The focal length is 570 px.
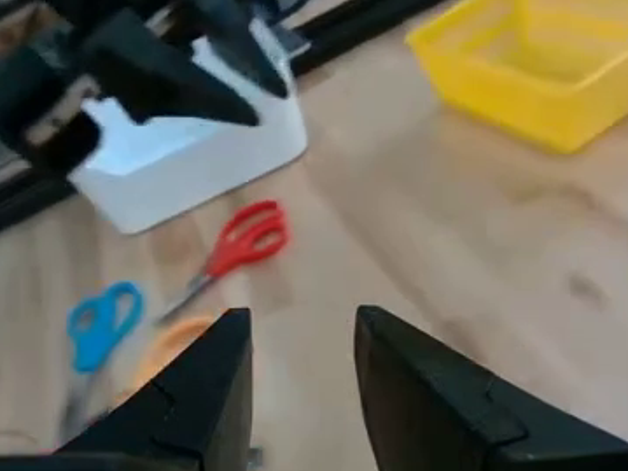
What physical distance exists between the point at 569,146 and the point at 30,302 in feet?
1.35

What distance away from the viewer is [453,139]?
0.42m

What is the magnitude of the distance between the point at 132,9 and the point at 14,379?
27.7 cm

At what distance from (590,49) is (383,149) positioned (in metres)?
0.16

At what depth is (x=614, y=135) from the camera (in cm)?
37.1

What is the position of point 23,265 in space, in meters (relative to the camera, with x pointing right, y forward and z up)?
(-0.262, 0.491, -0.027)

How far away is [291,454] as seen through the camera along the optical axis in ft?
0.92

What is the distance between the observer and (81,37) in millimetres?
248

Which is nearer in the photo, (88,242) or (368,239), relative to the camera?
(368,239)

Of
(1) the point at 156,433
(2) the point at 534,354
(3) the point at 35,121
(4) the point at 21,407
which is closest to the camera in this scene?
(1) the point at 156,433

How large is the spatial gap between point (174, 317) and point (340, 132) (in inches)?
8.18

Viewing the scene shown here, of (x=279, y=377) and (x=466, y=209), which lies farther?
(x=466, y=209)

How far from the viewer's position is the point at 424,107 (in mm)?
464

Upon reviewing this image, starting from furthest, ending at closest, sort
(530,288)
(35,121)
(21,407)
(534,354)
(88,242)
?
(88,242), (21,407), (530,288), (534,354), (35,121)

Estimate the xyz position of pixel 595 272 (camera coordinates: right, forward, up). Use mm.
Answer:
(143, 305, -19)

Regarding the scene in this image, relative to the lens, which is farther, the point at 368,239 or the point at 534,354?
the point at 368,239

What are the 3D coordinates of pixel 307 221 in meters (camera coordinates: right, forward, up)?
(-0.006, 0.408, 0.010)

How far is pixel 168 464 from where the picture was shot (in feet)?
0.16

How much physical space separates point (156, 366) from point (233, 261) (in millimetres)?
90

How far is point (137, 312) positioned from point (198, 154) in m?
0.13

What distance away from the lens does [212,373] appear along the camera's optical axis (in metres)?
0.08

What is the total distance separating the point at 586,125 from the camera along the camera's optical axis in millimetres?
358

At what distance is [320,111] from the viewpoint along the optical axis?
1.684 ft
